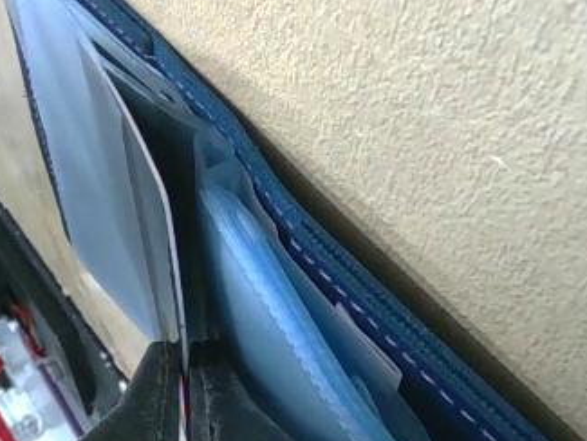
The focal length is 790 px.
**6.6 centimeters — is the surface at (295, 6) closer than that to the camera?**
No

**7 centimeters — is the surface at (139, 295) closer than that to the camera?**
No

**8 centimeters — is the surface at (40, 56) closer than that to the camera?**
No

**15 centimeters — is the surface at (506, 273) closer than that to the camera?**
Yes

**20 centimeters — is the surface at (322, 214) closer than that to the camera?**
Yes

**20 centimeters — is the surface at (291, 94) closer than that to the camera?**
Yes

